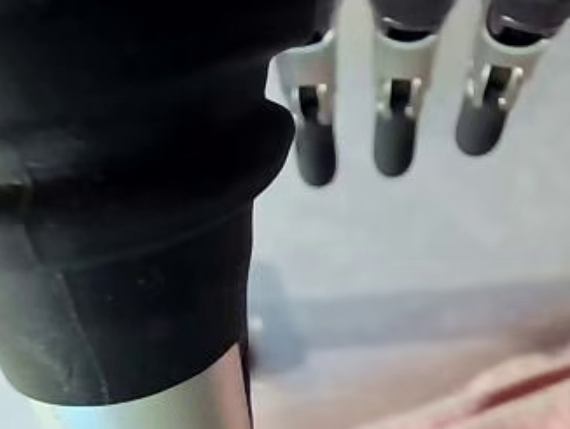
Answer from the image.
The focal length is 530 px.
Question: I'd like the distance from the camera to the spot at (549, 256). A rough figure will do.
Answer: 21 cm or so.

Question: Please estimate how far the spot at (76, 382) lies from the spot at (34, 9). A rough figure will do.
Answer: Estimated: 5 cm.

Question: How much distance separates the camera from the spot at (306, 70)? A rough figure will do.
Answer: Roughly 14 cm.

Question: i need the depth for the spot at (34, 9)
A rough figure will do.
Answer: Approximately 5 cm.

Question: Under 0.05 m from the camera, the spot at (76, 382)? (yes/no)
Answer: No.

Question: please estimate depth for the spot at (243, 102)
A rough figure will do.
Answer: About 6 cm from the camera.

